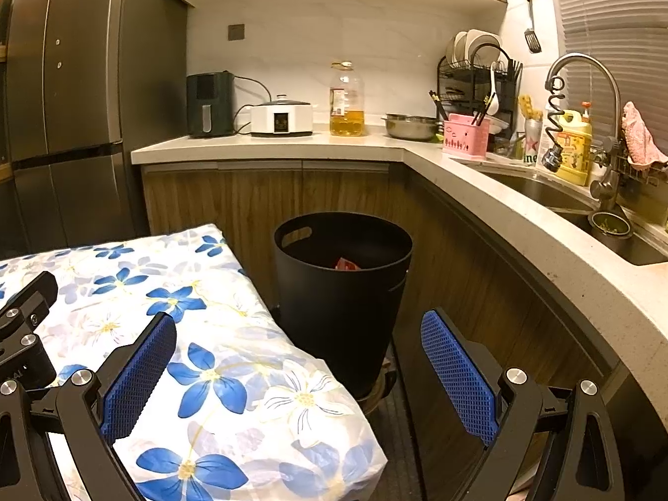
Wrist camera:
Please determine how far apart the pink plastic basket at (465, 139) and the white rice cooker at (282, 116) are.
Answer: ~69.1cm
